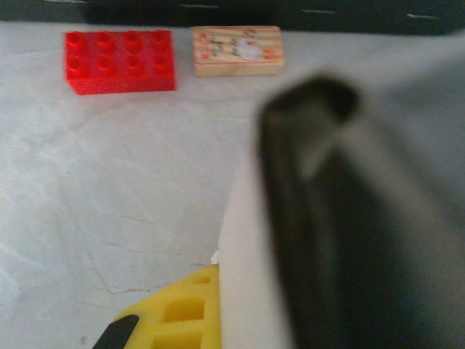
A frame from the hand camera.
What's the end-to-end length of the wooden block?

0.059 meters

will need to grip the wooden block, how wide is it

0.031 meters

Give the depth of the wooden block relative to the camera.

0.187 meters

